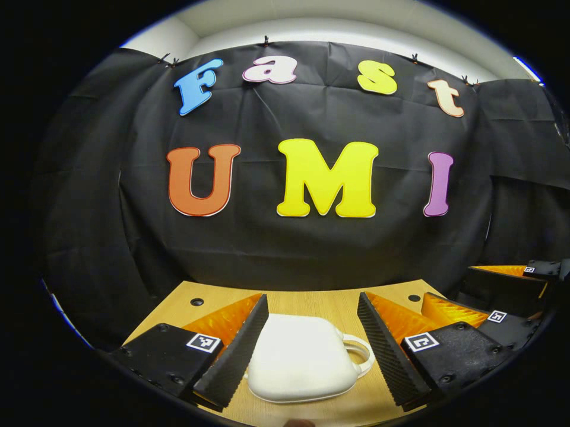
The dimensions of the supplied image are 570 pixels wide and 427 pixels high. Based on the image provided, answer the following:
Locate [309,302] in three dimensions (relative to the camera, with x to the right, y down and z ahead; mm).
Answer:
(74, 358, 597)

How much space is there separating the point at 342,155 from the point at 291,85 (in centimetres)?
36.8

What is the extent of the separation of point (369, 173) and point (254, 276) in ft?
1.914

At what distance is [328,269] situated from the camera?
639 millimetres

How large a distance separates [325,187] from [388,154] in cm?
26.7

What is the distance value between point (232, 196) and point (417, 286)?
84.2 cm

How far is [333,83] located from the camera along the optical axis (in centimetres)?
52.6

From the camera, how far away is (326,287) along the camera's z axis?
2.161ft

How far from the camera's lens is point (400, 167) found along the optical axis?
553 mm

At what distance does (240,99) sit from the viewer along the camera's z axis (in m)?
0.565

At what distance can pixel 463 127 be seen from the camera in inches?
18.74

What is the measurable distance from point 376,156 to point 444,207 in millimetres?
380

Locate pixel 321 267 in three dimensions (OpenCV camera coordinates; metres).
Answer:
(0.126, 0.222, 0.639)

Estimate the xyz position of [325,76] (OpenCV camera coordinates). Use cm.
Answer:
(12.2, -59.4, 52.2)

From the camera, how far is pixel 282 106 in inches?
21.93

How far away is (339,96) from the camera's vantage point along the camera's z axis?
53.4cm

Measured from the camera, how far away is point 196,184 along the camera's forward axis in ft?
2.031

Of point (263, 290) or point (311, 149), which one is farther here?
point (263, 290)

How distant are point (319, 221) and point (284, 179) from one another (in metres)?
0.193
